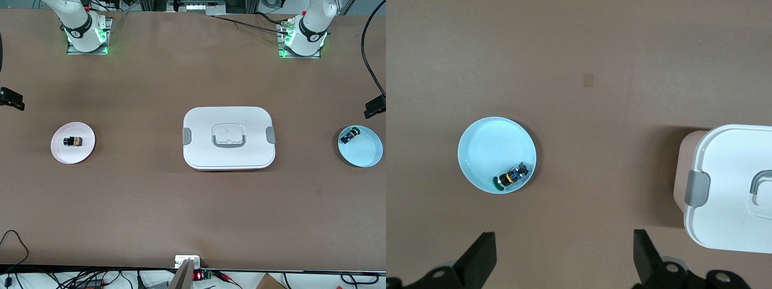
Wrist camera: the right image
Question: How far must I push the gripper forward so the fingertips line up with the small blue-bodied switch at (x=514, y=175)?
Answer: about 14.4 inches

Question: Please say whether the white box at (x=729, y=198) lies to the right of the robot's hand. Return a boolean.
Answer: true

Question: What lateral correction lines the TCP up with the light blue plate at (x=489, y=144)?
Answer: 8.2 inches left

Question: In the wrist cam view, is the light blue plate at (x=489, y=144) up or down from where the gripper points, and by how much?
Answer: 1.3 inches up

